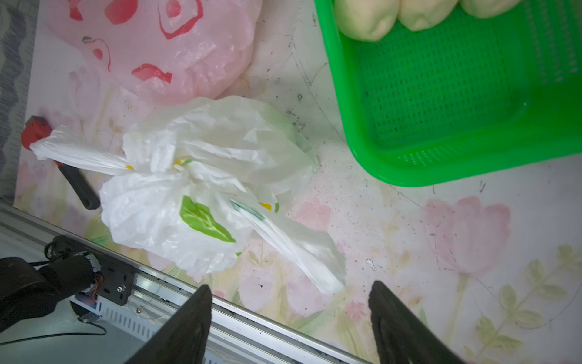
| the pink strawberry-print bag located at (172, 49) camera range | 26.2 centimetres |
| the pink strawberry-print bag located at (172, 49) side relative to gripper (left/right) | left |
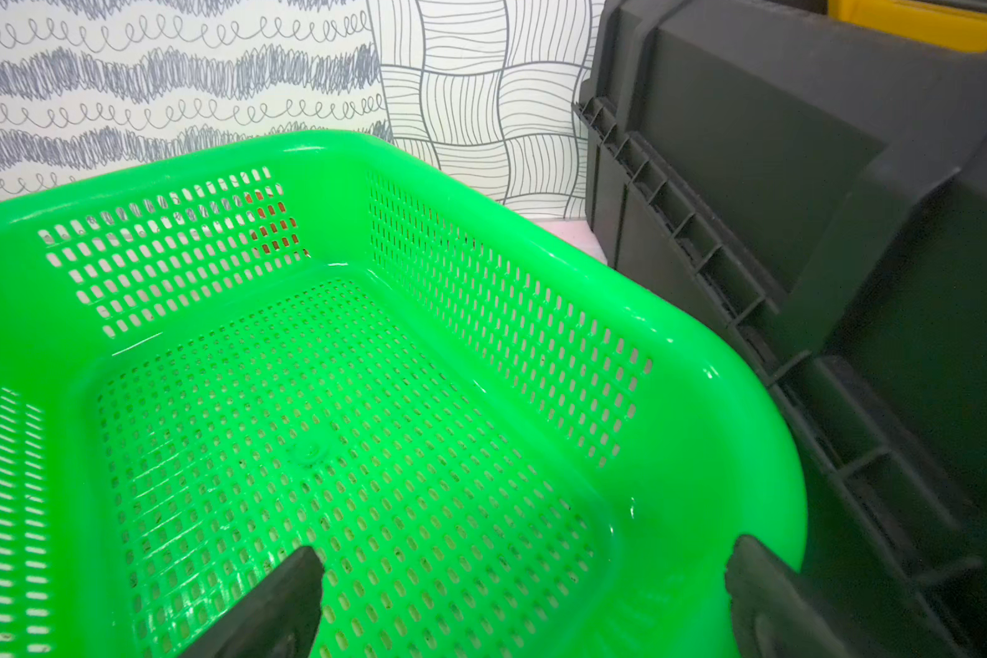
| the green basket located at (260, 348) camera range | 28.8 centimetres |
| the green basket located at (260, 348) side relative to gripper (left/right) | left |
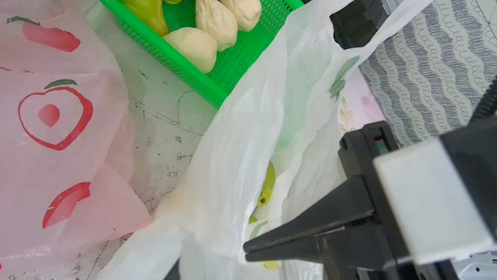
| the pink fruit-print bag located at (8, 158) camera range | 24.3 centimetres |
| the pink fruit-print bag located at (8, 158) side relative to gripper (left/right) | left |
